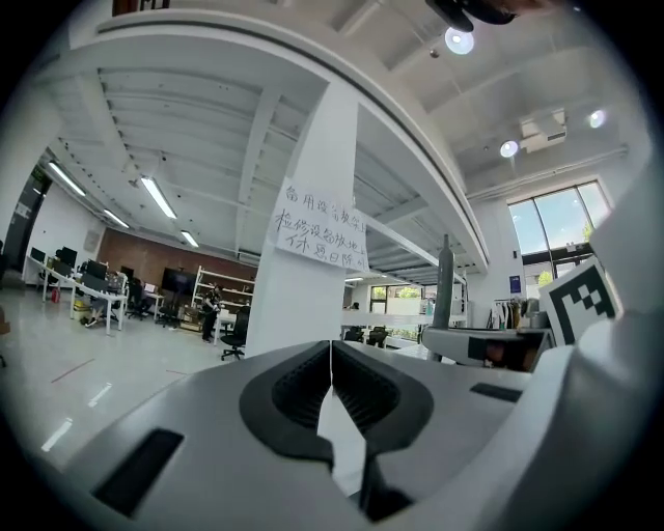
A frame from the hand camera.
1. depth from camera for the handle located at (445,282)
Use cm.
17cm
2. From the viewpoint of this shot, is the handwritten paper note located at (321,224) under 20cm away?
No
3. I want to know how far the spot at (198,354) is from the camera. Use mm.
2370mm
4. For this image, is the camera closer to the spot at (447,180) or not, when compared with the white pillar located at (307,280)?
No
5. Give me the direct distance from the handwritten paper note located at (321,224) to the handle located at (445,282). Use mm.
326mm
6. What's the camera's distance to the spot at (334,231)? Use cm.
44cm
